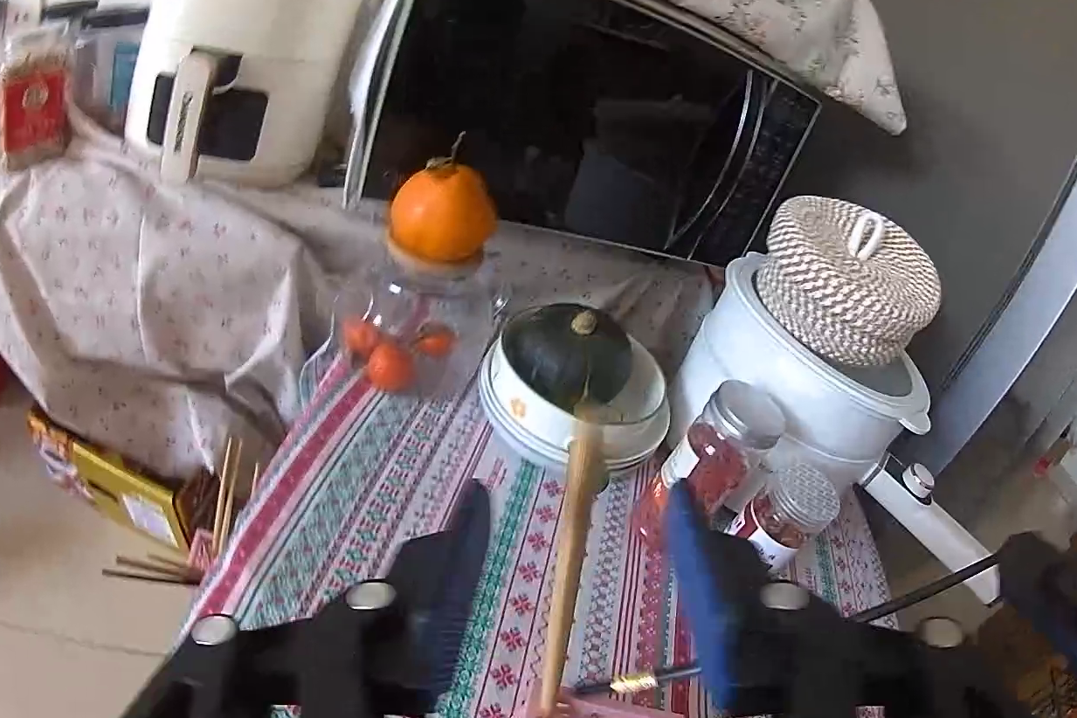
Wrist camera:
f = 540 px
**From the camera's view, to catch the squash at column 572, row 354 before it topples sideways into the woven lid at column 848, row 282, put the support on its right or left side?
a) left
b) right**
b)

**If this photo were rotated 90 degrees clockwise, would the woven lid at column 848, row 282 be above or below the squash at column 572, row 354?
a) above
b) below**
b)

